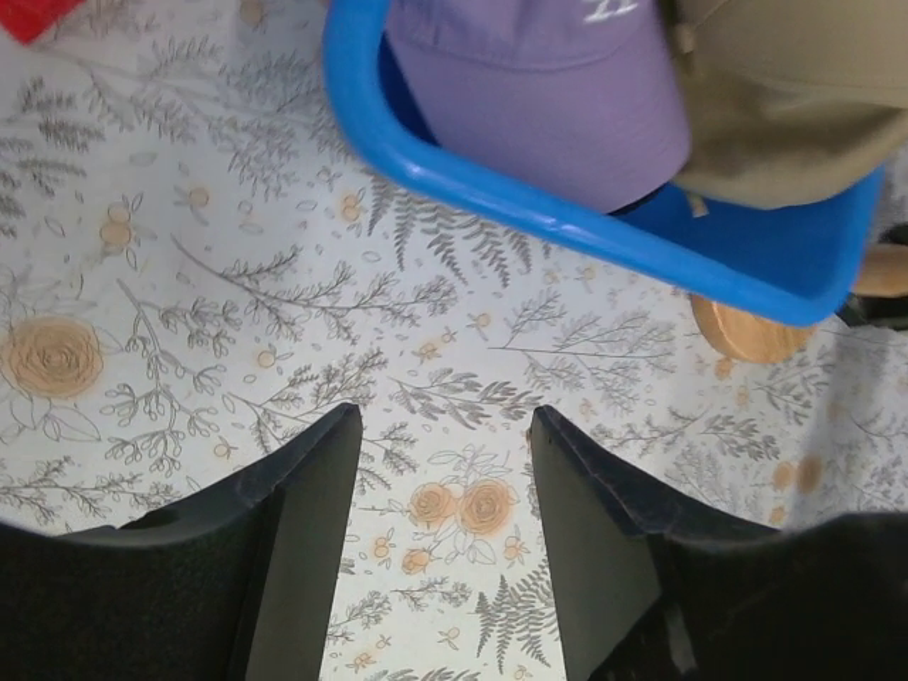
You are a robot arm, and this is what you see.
If this photo were rotated 360 degrees, which side would the tan cap at (796, 84) be on, right or left?
Options: left | right
=> right
Looking at this photo directly, which side of the picture is the blue bin at (783, 266) on, left or right?
Options: right | left
=> right
